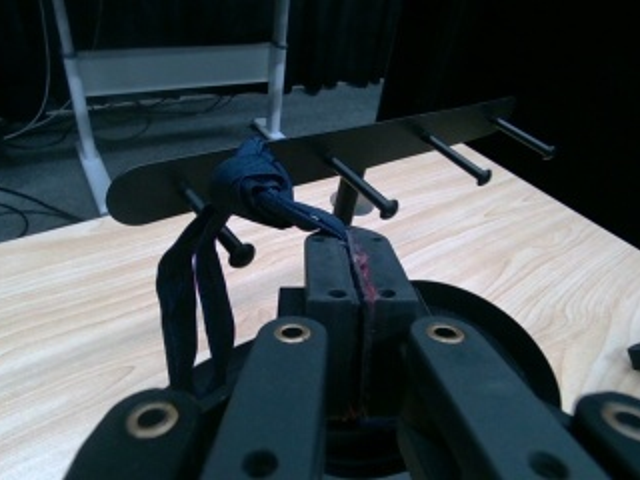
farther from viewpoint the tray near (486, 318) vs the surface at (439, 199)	Tray not visible
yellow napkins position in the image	Yellow napkins not visible
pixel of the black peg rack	(317, 159)
